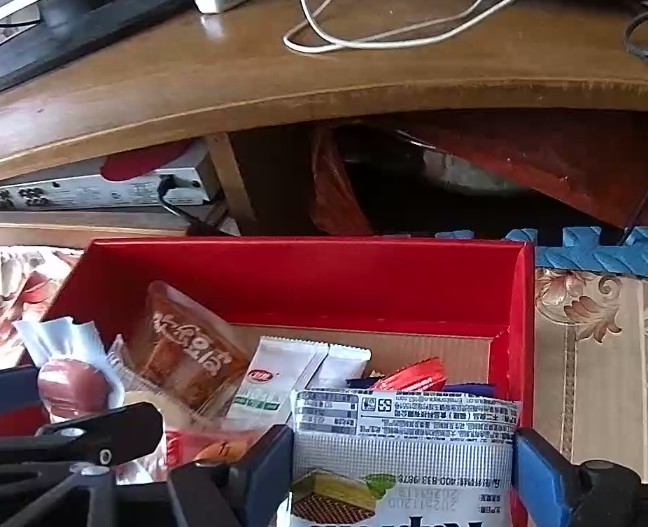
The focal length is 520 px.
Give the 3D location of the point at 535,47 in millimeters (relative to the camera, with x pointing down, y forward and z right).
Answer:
(-129, 268, 118)

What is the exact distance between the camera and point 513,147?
34.3cm

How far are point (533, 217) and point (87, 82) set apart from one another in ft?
1.29

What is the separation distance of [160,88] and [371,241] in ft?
0.63

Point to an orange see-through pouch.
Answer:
[188,355]

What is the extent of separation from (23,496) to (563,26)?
13.85 inches

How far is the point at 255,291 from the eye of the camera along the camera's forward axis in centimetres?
31.9

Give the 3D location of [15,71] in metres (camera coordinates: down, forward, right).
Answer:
(-0.231, 0.509, -0.369)

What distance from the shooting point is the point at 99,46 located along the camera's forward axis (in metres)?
0.48

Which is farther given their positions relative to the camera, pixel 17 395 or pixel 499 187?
pixel 499 187

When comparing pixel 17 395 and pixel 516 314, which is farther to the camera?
pixel 516 314

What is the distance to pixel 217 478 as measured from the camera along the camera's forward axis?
9.6 cm

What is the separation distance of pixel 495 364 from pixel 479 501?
0.549 feet

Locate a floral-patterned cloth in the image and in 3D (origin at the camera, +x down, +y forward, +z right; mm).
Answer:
(646, 348), at (45, 250, 181)

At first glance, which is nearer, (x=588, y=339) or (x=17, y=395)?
(x=17, y=395)

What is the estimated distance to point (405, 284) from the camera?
0.28 m

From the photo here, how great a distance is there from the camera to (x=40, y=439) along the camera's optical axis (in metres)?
0.12

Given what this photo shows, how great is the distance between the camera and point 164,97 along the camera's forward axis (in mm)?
326

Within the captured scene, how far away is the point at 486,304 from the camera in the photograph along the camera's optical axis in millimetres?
278
